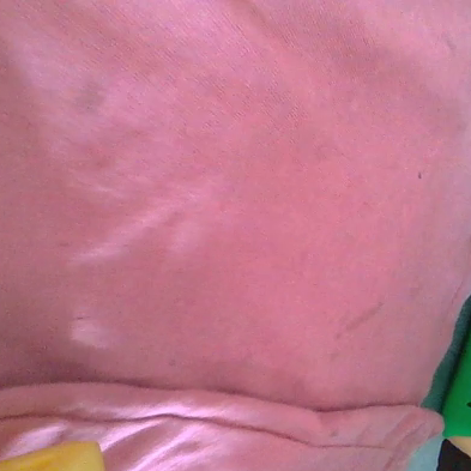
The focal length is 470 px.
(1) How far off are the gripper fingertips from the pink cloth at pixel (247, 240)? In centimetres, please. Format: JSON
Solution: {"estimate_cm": 5.9}
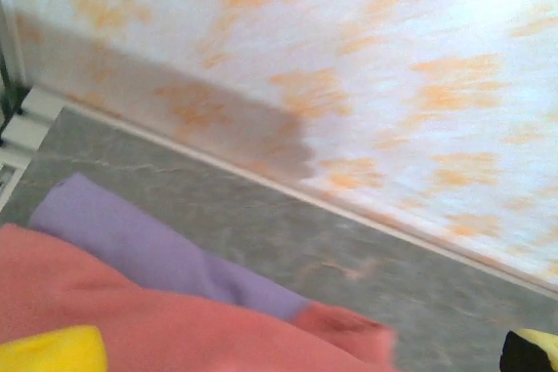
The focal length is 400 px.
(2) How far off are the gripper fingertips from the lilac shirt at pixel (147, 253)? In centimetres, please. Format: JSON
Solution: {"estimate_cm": 16.2}
